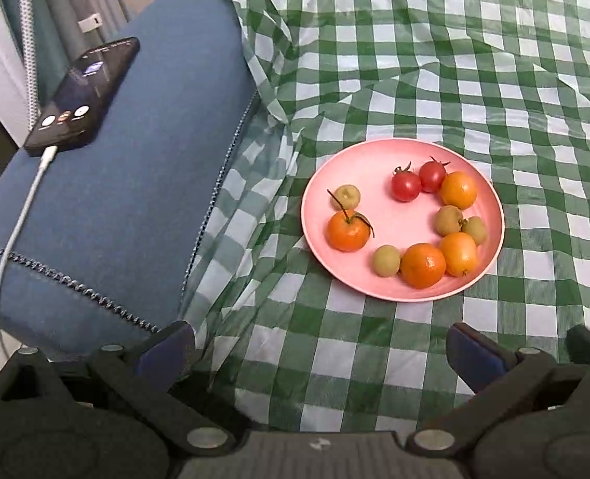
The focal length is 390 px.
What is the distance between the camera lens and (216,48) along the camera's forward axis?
0.39m

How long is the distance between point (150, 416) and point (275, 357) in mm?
252

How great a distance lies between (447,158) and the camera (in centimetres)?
38.9

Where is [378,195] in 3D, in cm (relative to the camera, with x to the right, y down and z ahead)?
(8.6, -4.5, 39.0)

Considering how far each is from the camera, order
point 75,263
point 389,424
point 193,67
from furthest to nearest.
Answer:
point 193,67
point 389,424
point 75,263

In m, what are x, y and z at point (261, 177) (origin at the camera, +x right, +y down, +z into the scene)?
(-0.035, -0.065, 0.398)

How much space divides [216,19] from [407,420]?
470 mm

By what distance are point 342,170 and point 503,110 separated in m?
0.25

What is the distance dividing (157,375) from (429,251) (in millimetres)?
260

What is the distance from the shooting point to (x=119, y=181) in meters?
0.27

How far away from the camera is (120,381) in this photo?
0.254 ft

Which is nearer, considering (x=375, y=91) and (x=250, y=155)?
(x=250, y=155)

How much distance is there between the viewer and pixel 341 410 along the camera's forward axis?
0.29m

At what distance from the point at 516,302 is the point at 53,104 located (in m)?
0.47

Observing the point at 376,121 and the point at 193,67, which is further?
the point at 376,121

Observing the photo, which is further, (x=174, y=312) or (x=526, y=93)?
(x=526, y=93)

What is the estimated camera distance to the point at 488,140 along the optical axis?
0.42 meters

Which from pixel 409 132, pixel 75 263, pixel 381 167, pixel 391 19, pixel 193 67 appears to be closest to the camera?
pixel 75 263

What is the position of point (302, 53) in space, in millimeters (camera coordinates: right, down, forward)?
(7, -282, 536)

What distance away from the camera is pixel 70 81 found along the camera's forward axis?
1.023 feet

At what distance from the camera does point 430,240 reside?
0.35m

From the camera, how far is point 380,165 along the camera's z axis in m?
0.41

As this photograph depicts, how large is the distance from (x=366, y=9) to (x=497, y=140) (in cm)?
30.1
